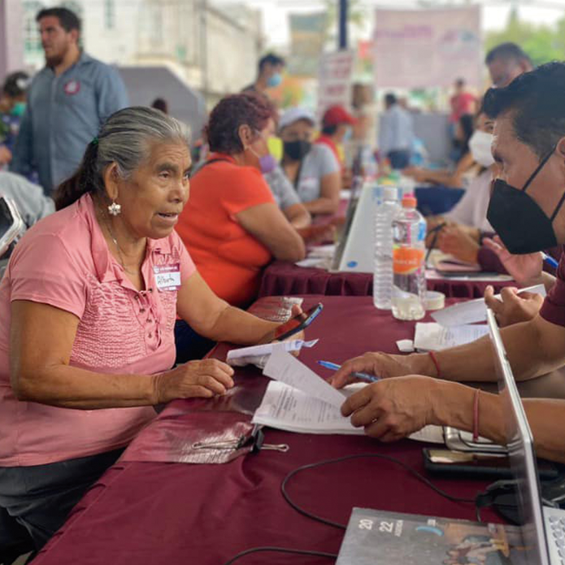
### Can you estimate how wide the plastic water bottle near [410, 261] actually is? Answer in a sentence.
The estimated width of the plastic water bottle near [410, 261] is 7 cm.

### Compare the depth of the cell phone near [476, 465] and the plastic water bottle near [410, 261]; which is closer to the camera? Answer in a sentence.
When the cell phone near [476, 465] and the plastic water bottle near [410, 261] are compared by distance to the camera, the closer is the cell phone.

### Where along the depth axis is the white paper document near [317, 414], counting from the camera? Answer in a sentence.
The white paper document near [317, 414] appears at a camera distance of 159 cm.

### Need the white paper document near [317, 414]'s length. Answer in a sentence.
The object referred to as the white paper document near [317, 414] is roughly 26 cm long.

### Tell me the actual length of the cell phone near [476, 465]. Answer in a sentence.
The object referred to as the cell phone near [476, 465] is roughly 17 cm long.

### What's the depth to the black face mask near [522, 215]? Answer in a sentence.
The distance between the lens and the black face mask near [522, 215] is 160 cm.

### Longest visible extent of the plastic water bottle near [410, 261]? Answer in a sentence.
The actual length of the plastic water bottle near [410, 261] is close to 28 cm.

